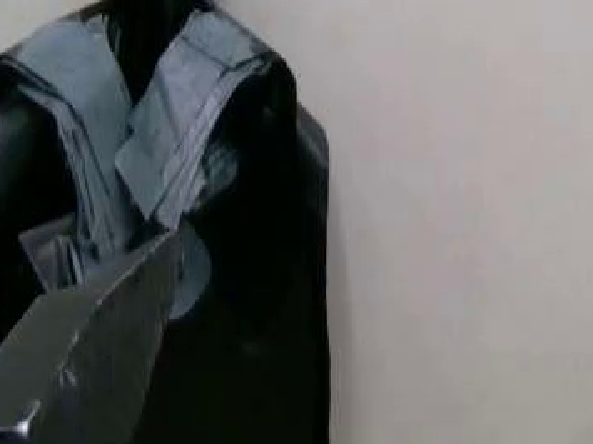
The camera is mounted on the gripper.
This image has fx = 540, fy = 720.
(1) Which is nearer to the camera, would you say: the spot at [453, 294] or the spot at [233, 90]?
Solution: The spot at [233, 90].
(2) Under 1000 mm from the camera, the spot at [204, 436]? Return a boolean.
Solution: True
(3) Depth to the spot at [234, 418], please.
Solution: 489 mm.
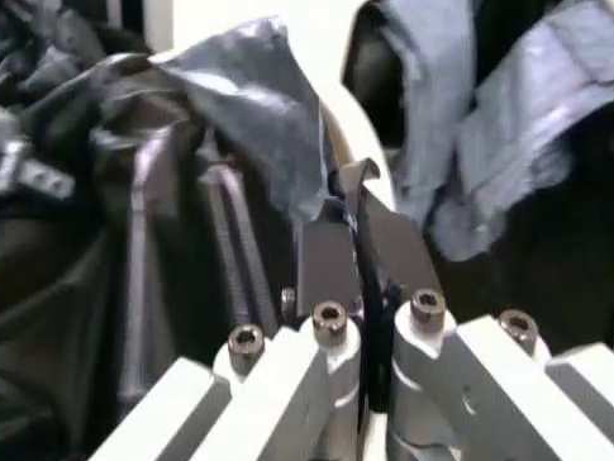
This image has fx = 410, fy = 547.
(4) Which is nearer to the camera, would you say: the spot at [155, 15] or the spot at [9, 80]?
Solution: The spot at [9, 80].
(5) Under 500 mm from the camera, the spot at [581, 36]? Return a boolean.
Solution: True
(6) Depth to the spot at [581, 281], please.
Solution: 303 mm.
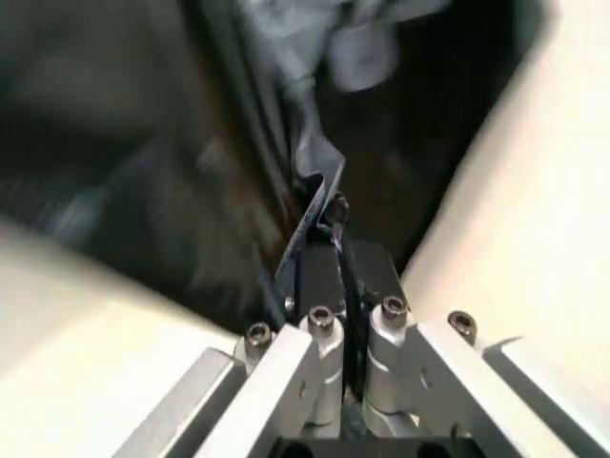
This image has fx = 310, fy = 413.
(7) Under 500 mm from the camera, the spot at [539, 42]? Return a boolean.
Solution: True
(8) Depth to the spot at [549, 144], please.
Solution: 263 mm.
